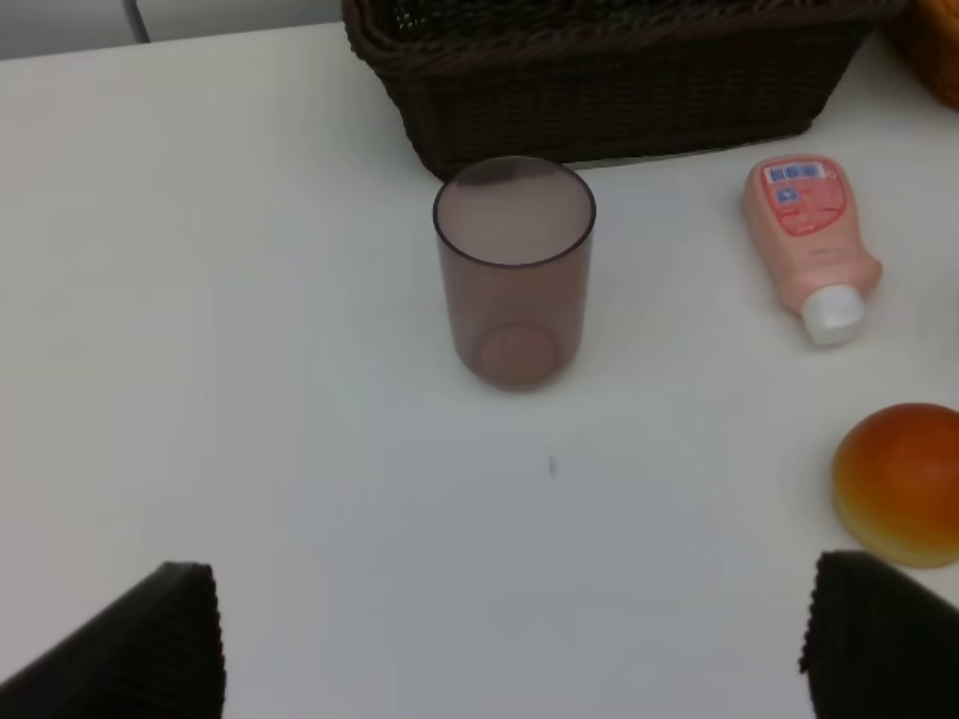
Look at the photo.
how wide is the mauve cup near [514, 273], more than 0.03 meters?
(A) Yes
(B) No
A
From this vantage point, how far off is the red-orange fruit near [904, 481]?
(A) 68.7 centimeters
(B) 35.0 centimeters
B
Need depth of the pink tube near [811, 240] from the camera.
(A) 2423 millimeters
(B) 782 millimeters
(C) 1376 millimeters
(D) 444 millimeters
D
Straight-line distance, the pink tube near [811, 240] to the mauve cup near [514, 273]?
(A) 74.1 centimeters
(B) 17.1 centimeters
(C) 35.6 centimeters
B
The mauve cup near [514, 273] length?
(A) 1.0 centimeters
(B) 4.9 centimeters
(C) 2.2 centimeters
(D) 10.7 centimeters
D
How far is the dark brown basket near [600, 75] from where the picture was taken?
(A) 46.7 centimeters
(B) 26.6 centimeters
A
